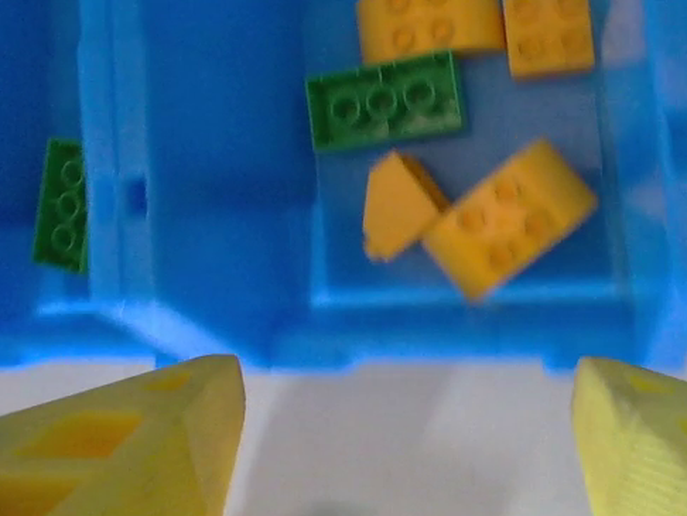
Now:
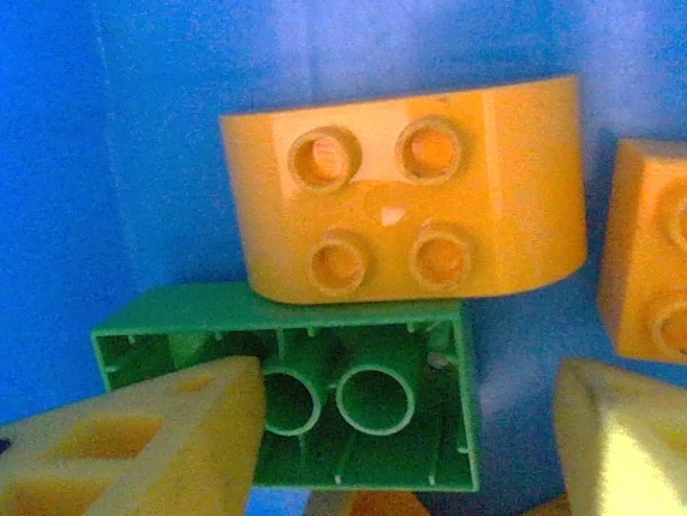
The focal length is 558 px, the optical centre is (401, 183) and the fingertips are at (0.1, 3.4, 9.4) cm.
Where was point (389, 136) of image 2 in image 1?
out of view
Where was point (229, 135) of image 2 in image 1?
[360, 7]
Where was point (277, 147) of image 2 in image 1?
[379, 1]
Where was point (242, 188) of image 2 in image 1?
[365, 24]
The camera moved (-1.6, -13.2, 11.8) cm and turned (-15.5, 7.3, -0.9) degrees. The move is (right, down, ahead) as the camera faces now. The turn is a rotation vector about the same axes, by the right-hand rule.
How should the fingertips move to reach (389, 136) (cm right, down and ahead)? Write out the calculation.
In image 1: out of view, so can't triangulate
Depth ~ 8.2 cm
Right of the camera = (x - centre x) * depth / focal length = (389 - 401) * 8.2 / 558 = -0.2 cm
Down from the camera = (y - centre y) * depth / focal length = (136 - 183) * 8.2 / 558 = -0.7 cm
Offset = (right, down, depth) - fingertips = (-0.2, -0.7, 8.2) - (0.1, 3.4, 9.4) = (-0.3, -4.1, -1.2) cm
Between the fingers? no
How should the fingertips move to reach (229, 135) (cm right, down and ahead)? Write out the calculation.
In image 1: (360, 7)
Lens distortion: small
Corrected for the turn = (360, 7) rotated by (15.5, -7.3, 0.9) degrees = (281, -187)
Shift in y = -187 - 135 = -322 px
Pixels from centre = -187 - 183 = -370 px
Depth = (focal length * move down - pixels from centre * move ahead) / shift = (558 * (-13.2) - (-370) * 11.8) / (-322) = (-7365.6 - (-4366)) / (-322) = -2999.6 / (-322) = 9.3 cm
Right of the camera = (x - centre x) * depth / focal length = (229 - 401) * 9.3 / 558 = -2.9 cm
Down from the camera = (y - centre y) * depth / focal length = (135 - 183) * 9.3 / 558 = -0.8 cm
Offset = (right, down, depth) - fingertips = (-2.9, -0.8, 9.3) - (0.1, 3.4, 9.4) = (-3.0, -4.2, -0.1) cm
Between the fingers? no
